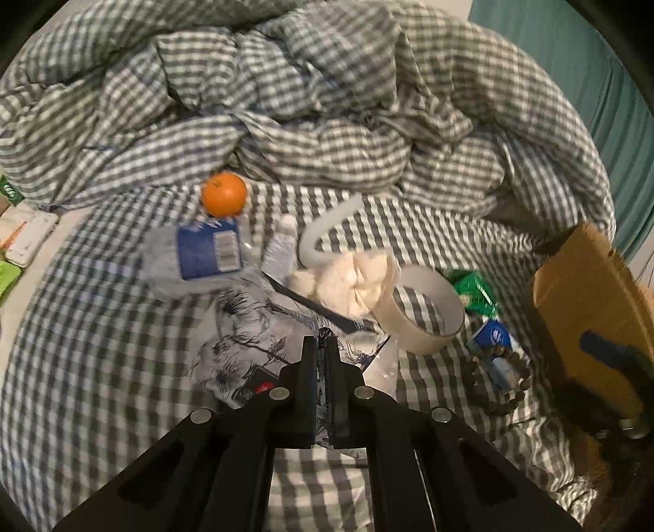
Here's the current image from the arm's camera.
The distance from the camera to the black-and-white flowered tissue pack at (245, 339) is 130 mm.
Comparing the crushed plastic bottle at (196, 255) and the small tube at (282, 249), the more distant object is the small tube.
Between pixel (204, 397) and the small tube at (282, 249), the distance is 150 mm.
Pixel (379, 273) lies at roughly 198 mm from the camera.
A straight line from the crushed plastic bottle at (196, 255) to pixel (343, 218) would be 191 mm long.
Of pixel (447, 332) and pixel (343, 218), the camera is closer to pixel (447, 332).
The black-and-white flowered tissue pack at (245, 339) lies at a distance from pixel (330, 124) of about 313 mm.
